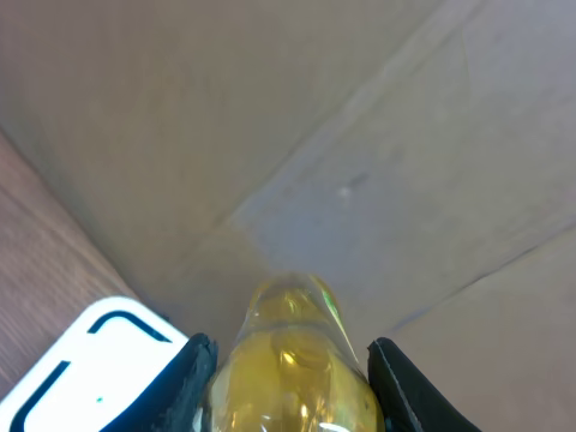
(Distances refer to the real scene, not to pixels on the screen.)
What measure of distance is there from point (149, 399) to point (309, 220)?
0.720ft

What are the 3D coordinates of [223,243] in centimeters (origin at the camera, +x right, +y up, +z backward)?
(-5.2, -2.2, -31.8)

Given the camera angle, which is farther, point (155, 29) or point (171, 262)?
point (171, 262)

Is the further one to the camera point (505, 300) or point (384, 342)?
point (505, 300)

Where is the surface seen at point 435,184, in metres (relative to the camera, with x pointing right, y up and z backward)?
(0.090, 0.020, -0.235)

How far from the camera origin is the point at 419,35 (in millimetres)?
218

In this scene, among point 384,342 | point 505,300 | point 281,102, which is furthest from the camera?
point 281,102

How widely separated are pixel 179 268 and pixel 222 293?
4.7 centimetres

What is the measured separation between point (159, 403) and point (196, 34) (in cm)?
27.6

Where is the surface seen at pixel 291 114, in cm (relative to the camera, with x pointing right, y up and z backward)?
(0.2, 6.9, -26.5)

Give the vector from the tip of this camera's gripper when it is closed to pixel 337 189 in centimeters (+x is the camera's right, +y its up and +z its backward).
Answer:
(3.0, 5.3, -16.9)

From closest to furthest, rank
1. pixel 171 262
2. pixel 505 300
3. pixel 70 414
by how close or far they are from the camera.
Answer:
pixel 70 414, pixel 505 300, pixel 171 262

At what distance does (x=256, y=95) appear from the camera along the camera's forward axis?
0.27m

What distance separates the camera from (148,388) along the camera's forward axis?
0.07 metres

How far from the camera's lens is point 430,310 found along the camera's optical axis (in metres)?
0.26

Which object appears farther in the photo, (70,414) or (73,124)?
(73,124)

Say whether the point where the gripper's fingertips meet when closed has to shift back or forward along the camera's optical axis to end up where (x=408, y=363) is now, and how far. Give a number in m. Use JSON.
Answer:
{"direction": "back", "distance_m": 0.017}

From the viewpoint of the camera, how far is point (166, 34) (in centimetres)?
29.4

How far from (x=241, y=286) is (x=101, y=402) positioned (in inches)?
5.12

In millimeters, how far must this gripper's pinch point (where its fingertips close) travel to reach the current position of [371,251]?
178

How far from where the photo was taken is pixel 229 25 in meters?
0.27

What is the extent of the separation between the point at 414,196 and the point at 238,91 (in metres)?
0.14

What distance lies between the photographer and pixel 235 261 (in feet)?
1.04

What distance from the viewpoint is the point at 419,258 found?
25.2 centimetres

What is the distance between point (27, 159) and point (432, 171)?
0.37 metres

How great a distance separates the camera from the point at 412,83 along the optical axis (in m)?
0.23

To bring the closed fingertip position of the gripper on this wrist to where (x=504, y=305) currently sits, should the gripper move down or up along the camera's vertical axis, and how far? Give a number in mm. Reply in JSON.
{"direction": "down", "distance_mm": 22}
